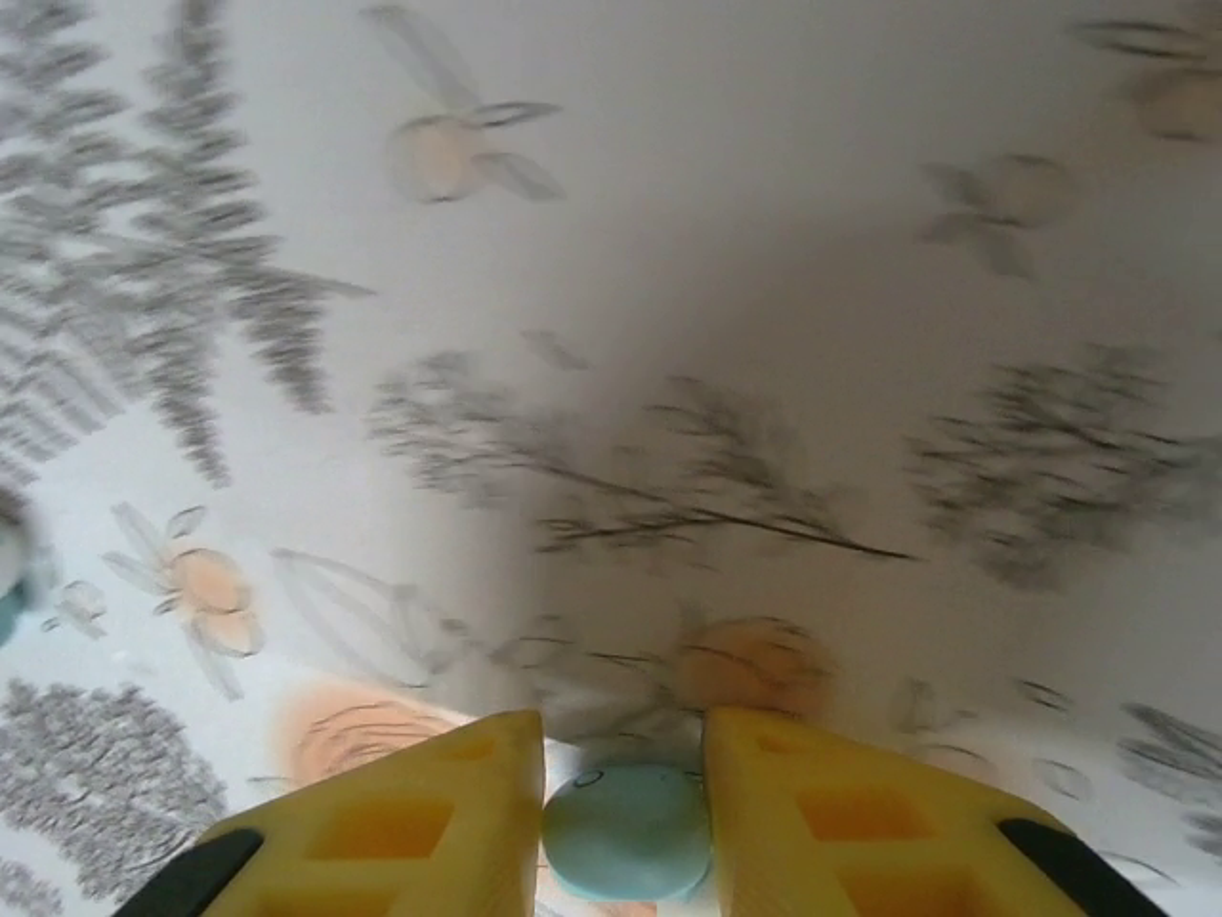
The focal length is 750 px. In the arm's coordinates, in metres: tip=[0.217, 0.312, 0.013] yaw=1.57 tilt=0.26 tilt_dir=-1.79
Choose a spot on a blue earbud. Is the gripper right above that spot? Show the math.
Blue earbud: pixel (625, 837)
Where the gripper would land: (629, 731)
Gap right in the image: about 0.001 m
Gap up in the image: about -0.010 m
Image right, in the arm's axes = (cos(yaw), sin(yaw)) = (cos(1.57), sin(1.57)) = (0.001, 1.000)
Image up, in the arm's axes = (-sin(yaw), cos(yaw)) = (-1.000, 0.001)
Move = gap right * image right + gap up * image up = 0.001 * (0.001, 1.000) + (-0.010) * (-1.000, 0.001) = (0.010, 0.001) m
Goal = tip + move = (0.217, 0.312) + (0.010, 0.001) = (0.227, 0.313) m
Distance to move = sqrt(0.010^2 + 0.001^2) = 0.010 m
Lined up (within 0.02 m)? 0.010 < 0.02, so yes
